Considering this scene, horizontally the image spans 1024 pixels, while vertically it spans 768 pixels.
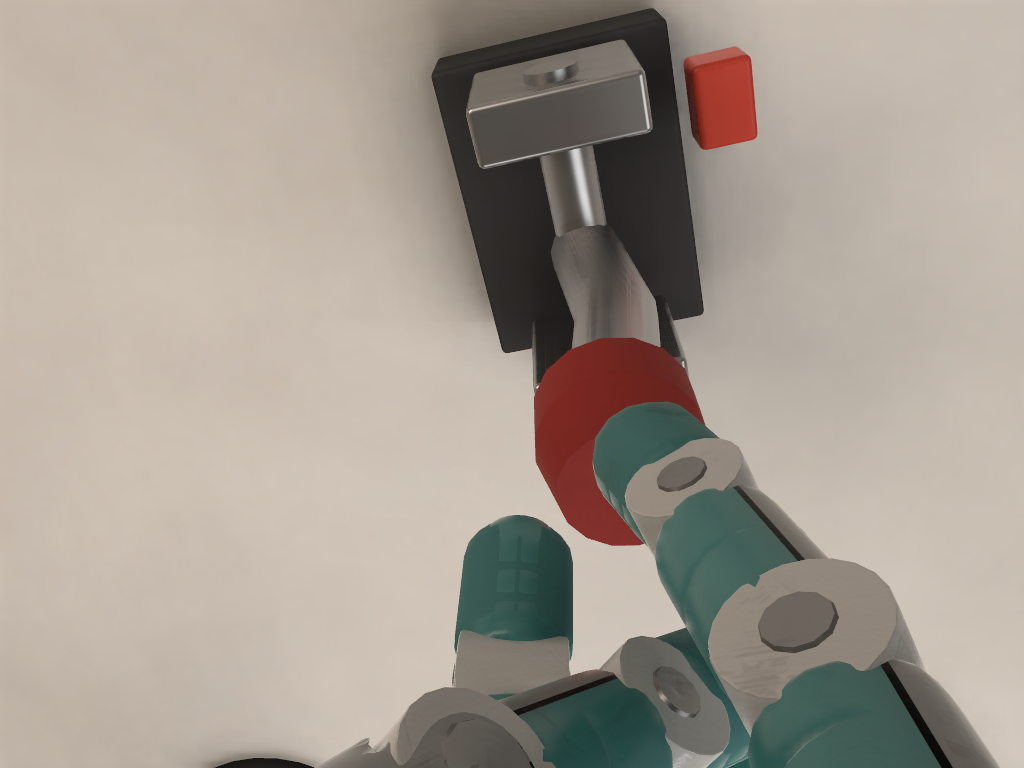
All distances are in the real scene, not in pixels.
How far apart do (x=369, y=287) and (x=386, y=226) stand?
1.10 inches

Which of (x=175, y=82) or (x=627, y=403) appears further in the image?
(x=175, y=82)

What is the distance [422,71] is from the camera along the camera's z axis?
326mm

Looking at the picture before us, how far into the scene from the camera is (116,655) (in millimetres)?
476

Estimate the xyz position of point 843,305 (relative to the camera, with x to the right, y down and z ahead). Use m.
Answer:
(0.138, -0.033, 0.371)

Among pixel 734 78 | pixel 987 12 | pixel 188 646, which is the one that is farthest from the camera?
pixel 188 646

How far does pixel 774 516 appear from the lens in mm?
100

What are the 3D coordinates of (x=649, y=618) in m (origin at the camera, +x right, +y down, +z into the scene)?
(0.071, 0.121, 0.460)

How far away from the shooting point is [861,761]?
6.6 centimetres

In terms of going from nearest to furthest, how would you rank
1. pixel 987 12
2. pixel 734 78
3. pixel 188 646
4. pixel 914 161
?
1. pixel 734 78
2. pixel 987 12
3. pixel 914 161
4. pixel 188 646

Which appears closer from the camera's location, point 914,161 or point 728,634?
point 728,634

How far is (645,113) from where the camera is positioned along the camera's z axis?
24.5cm

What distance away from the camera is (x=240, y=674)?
0.482 meters

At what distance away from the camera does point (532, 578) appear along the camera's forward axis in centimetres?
13.7

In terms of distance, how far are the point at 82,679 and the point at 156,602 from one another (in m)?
0.076

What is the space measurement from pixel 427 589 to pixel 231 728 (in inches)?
6.15

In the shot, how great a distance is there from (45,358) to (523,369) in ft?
0.679

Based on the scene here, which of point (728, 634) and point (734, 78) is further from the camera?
point (734, 78)

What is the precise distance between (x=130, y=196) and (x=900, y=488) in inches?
14.18

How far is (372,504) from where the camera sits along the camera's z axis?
42.4 cm

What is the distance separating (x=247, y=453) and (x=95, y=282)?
0.324 ft

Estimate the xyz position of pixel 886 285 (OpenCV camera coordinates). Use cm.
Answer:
(15.4, -4.1, 36.7)

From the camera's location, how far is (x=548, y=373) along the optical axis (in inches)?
7.53
